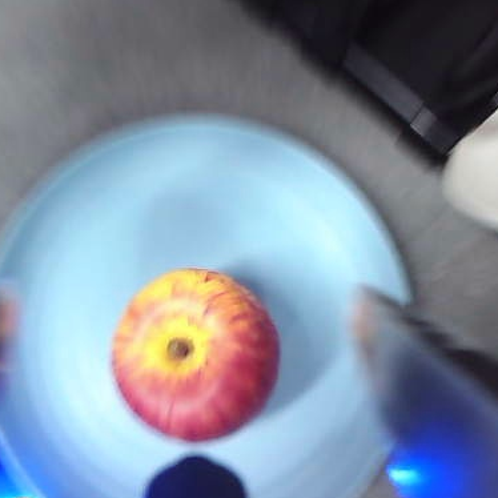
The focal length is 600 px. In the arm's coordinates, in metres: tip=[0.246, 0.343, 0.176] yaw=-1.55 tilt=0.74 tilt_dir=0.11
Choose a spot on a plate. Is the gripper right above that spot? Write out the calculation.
Plate: pixel (227, 195)
Going straight down, the gripper lands at: (205, 349)
Error right in the picture: about 0.010 m
Error up in the picture: about 0.086 m
Picture right, in the arm's axes = (cos(yaw), sin(yaw)) = (cos(-1.55), sin(-1.55)) = (0.021, -1.000)
Picture up, in the arm's axes = (-sin(yaw), cos(yaw)) = (1.000, 0.021)
Move = error right * picture right + error up * picture up = 0.010 * (0.021, -1.000) + 0.086 * (1.000, 0.021) = (0.086, -0.008) m
Target = tip + move = (0.246, 0.343) + (0.086, -0.008) = (0.332, 0.335) m
Length of the move = sqrt(0.086^2 + (-0.008)^2) = 0.086 m
Lined up (within 0.02 m)? 0.086 >= 0.02, so no
